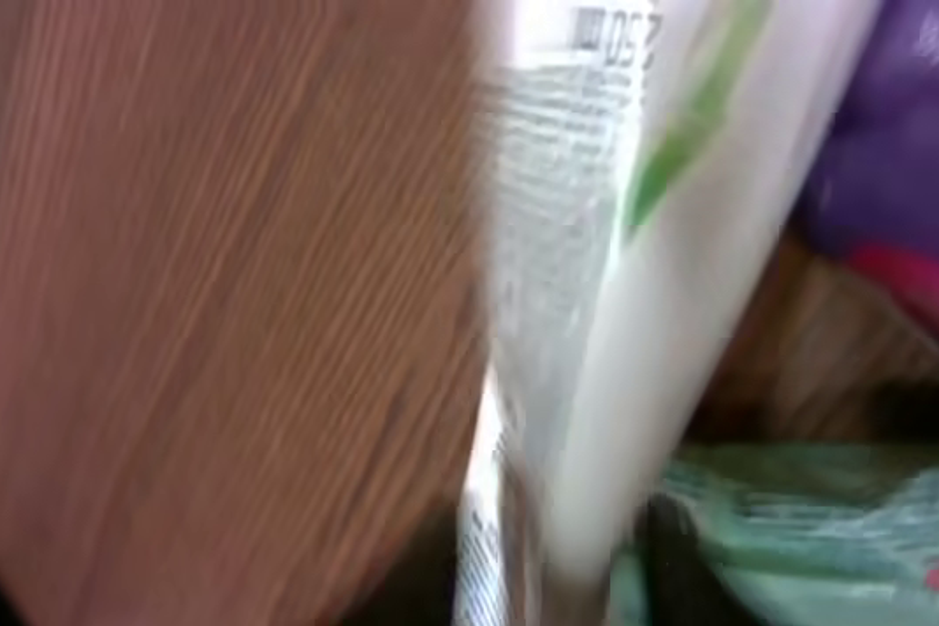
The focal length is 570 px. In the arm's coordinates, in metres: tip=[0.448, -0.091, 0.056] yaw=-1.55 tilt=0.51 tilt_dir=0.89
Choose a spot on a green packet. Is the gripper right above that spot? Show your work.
Green packet: pixel (911, 538)
Where the gripper would land: (643, 421)
Offset right in the picture: about 0.059 m
Offset up in the picture: about -0.010 m
Picture right, in the arm's axes = (cos(yaw), sin(yaw)) = (cos(-1.55), sin(-1.55)) = (0.021, -1.000)
Picture up, in the arm's axes = (-sin(yaw), cos(yaw)) = (1.000, 0.021)
Move = offset right * picture right + offset up * picture up = 0.059 * (0.021, -1.000) + (-0.010) * (1.000, 0.021) = (-0.009, -0.059) m
New position = tip + move = (0.448, -0.091) + (-0.009, -0.059) = (0.439, -0.150) m
Distance to move = sqrt((-0.009)^2 + (-0.059)^2) = 0.060 m
Lined up (within 0.02 m)? 0.060 >= 0.02, so no
